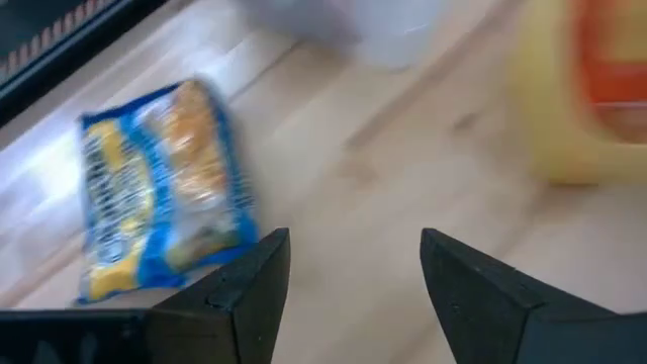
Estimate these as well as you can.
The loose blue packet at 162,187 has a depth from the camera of 20.9 cm.
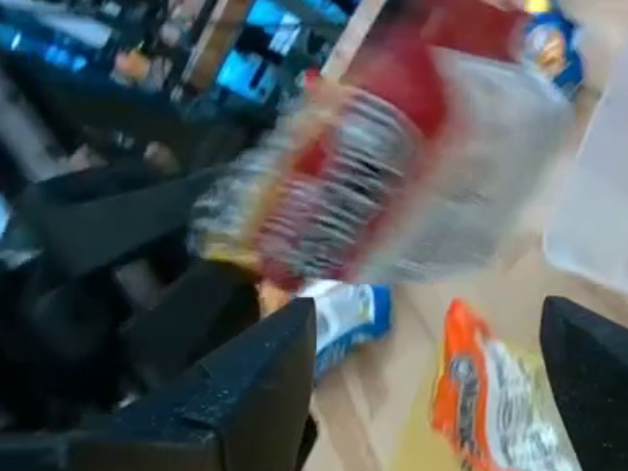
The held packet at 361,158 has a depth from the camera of 11.2 cm.
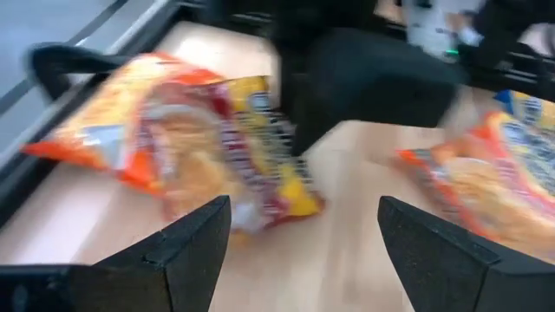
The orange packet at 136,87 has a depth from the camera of 21.7 cm.
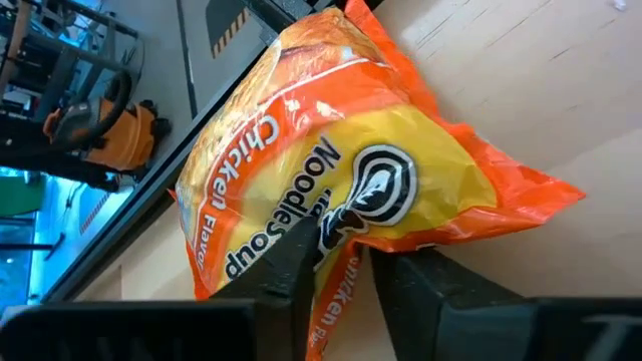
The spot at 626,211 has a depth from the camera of 7.4 cm.
